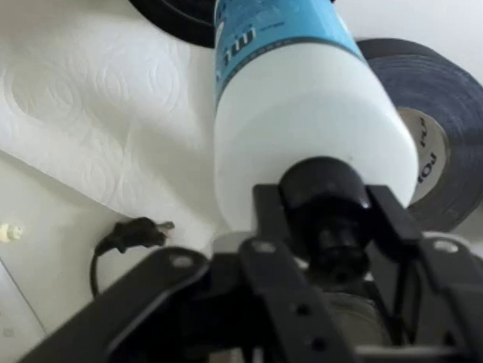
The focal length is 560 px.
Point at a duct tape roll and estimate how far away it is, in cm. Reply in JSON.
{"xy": [443, 102], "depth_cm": 37.3}
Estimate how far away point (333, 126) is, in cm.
17.0
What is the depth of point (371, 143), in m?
0.173
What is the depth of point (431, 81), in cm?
36.7
